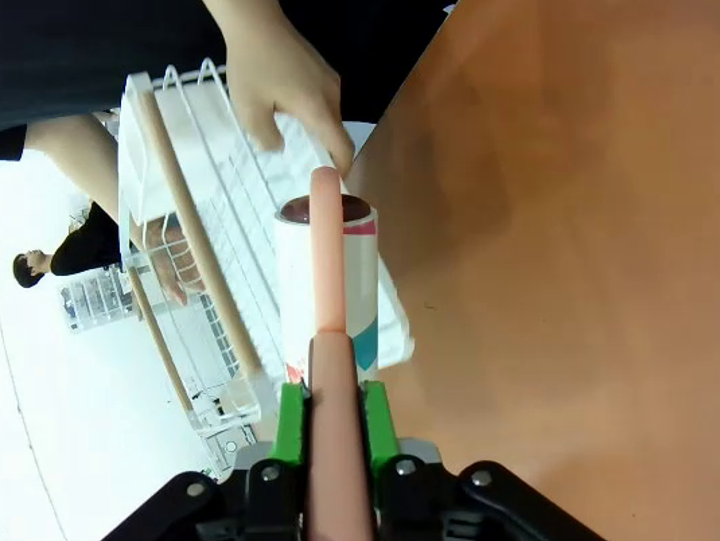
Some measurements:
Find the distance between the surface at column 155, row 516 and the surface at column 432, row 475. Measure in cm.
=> 6.3 cm
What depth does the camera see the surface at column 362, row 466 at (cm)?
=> 11.5 cm
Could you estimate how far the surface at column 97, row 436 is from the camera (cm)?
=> 441.1 cm
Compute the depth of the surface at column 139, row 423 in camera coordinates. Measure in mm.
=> 4719 mm
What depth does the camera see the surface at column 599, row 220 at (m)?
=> 0.365 m
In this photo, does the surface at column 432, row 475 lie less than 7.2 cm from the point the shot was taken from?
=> no
